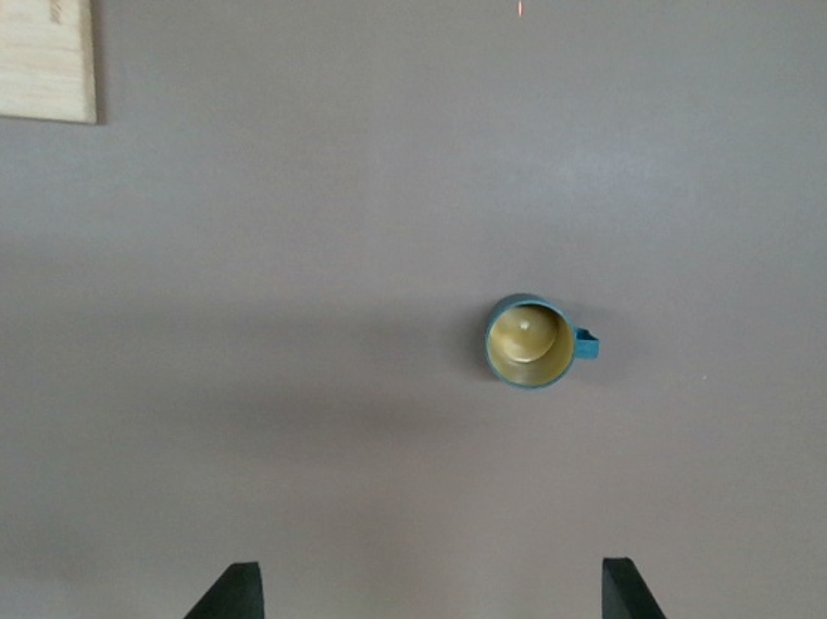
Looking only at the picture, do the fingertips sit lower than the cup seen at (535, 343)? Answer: yes
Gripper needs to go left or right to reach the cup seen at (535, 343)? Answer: right
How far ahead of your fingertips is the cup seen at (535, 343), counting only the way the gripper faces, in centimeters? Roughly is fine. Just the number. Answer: 44
